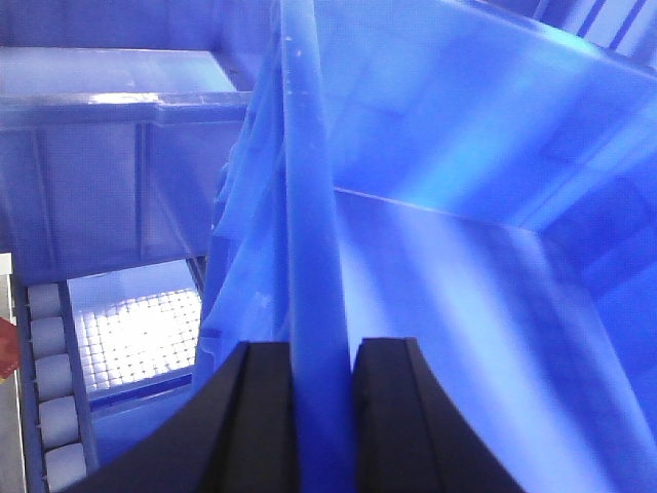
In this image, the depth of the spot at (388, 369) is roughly 94 mm.
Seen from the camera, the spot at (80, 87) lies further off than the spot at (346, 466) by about 497 mm.
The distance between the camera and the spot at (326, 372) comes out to 101 mm.
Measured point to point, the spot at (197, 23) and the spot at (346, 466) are 706 mm apart.
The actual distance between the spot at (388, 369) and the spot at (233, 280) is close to 173 mm.
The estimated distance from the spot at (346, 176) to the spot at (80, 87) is 393 mm.
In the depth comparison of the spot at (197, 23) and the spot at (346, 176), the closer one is the spot at (346, 176).
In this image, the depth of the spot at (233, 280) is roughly 258 mm.
